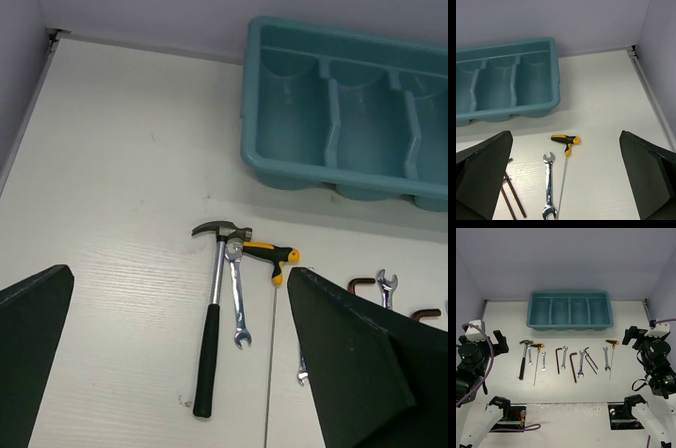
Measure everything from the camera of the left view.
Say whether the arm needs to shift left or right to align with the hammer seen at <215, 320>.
Right, as far as I can tell.
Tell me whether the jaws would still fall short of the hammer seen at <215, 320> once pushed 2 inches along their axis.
Yes.
